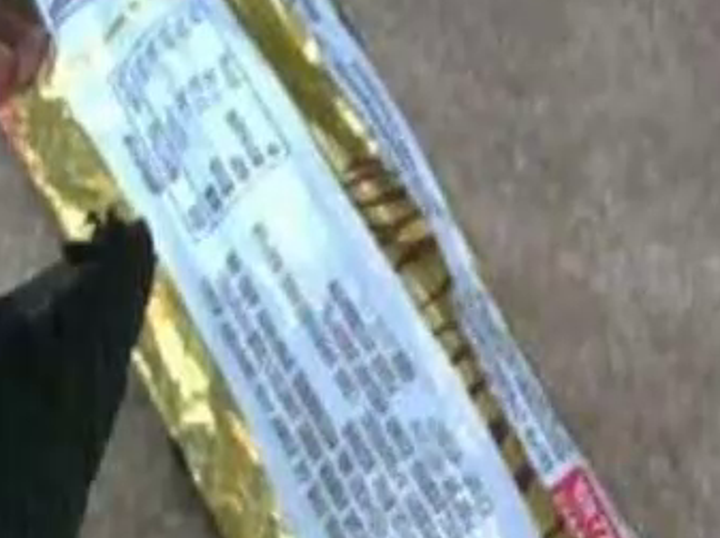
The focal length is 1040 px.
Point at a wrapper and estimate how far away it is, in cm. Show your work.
Location: (325, 344)
Edge pixels: (160, 415), (468, 243)
Apparent span = sqrt((468 - 160)^2 + (415 - 243)^2) = 353 px
Real span ≈ 6.5 cm
Distance = focal length * real span / apparent span = 1040 * 6.5 / 353 = 19.2 cm
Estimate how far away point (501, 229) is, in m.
0.223
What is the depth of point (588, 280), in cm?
22.6
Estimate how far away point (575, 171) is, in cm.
23.6
